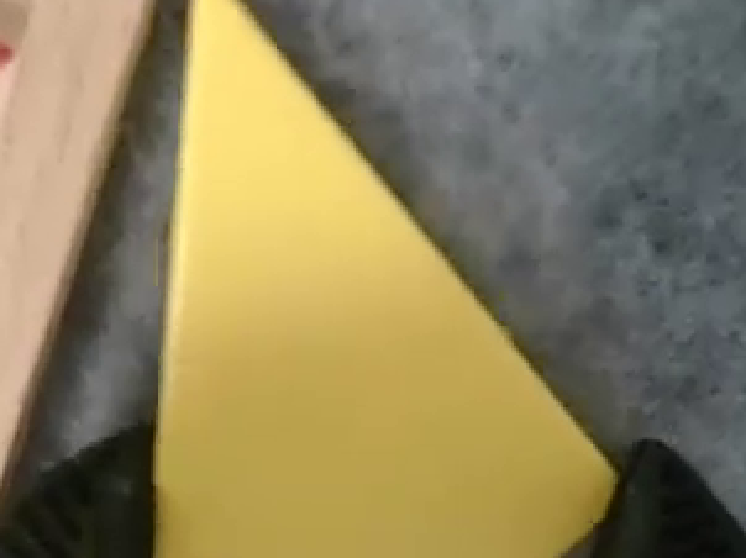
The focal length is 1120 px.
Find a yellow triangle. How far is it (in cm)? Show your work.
Position in the image: (371, 472)
Endpoints: (161, 424), (602, 457)
Size in the image = √((602 - 161)² + (457 - 424)²) = 442 px
Actual size ≈ 4.5 cm
Depth = focal length · actual size / size in the image = 1120 · 4.5 / 442 = 11.4 cm
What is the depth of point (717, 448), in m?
0.12
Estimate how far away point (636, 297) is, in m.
0.12
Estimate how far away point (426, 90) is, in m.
0.11
